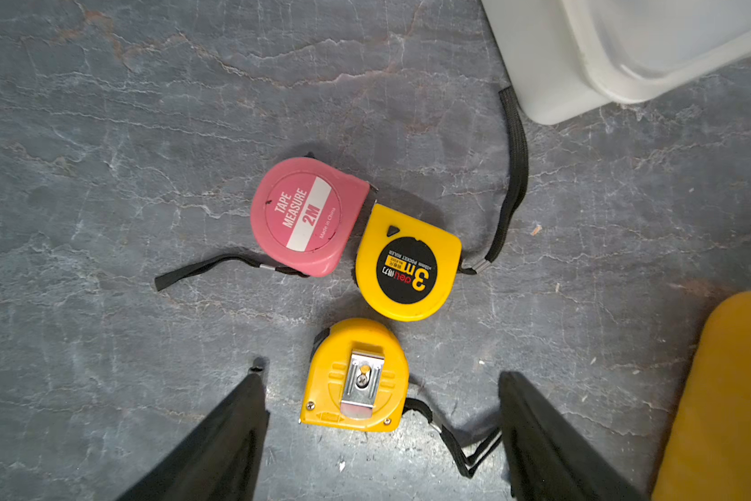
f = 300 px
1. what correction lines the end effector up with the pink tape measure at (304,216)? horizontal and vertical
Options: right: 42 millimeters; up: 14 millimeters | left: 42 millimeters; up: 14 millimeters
left: 42 millimeters; up: 14 millimeters
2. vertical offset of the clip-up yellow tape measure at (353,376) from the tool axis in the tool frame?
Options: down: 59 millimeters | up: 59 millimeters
down: 59 millimeters
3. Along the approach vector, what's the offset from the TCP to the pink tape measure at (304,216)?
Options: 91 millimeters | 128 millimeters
91 millimeters
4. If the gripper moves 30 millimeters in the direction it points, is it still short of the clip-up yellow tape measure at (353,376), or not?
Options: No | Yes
Yes
